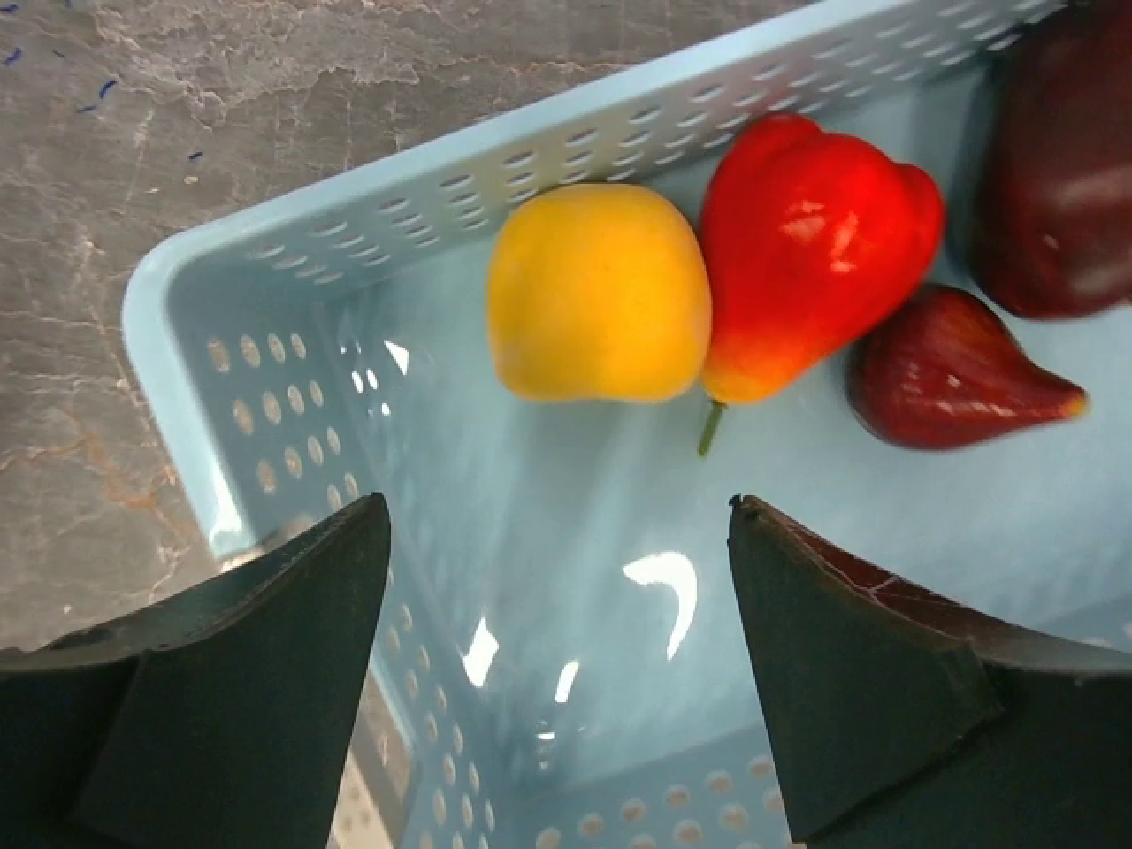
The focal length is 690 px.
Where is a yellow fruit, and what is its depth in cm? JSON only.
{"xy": [598, 296], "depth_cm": 16.5}
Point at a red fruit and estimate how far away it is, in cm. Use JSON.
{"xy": [941, 379], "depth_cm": 19.2}
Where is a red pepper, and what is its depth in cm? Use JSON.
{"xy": [819, 229], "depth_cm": 16.5}
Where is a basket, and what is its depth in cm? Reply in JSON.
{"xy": [563, 676], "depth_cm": 24.0}
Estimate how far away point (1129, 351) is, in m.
0.23
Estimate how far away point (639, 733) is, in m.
0.24
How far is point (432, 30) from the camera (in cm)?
21.2
